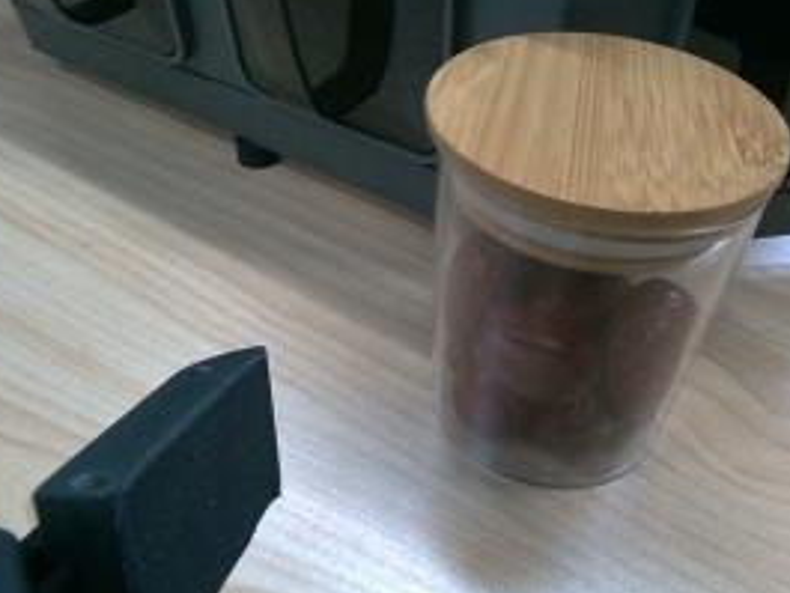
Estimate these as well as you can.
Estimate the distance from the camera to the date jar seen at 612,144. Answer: About 4.0 inches
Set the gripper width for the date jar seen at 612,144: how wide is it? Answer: About 2.0 inches
